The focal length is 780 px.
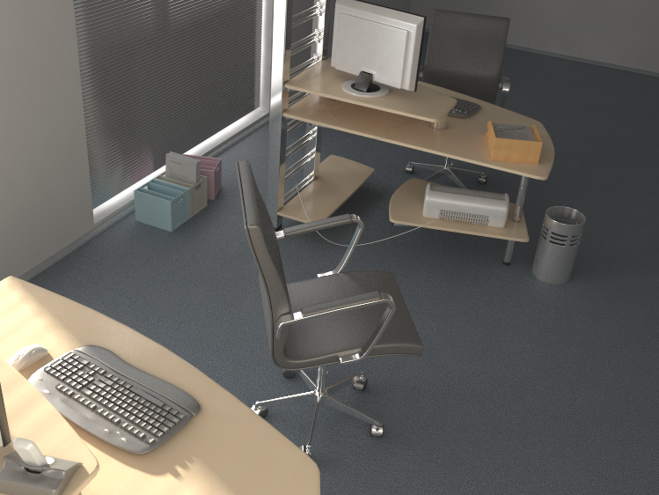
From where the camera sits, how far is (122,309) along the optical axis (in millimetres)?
3745

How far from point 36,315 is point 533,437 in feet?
6.53

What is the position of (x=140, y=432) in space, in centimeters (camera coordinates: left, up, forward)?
(49, -48, 205)

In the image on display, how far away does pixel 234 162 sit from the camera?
521 centimetres

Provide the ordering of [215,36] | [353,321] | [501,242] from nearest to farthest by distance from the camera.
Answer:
[353,321], [501,242], [215,36]

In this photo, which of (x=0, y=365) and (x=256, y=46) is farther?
(x=256, y=46)

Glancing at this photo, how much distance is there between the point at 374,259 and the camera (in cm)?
429

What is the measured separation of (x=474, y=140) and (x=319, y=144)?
1.09 meters

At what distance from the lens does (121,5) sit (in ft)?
13.5

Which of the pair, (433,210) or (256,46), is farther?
(256,46)

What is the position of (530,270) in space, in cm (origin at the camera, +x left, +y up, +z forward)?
(-111, -13, 431)

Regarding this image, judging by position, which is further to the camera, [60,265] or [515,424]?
[60,265]

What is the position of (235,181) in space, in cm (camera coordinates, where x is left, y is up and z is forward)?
(60, 42, 497)

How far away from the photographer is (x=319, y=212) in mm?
4417

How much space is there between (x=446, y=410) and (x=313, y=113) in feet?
5.62

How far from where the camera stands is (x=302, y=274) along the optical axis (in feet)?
13.5

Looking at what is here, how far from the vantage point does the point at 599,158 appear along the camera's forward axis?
5699 mm

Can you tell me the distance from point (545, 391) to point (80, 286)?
2.27 meters

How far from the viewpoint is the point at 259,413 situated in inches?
124

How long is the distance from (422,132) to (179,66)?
1667 mm

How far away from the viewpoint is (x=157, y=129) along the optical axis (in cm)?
472

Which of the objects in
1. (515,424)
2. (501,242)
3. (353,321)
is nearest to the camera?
(353,321)

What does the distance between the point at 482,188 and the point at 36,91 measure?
2.85 meters
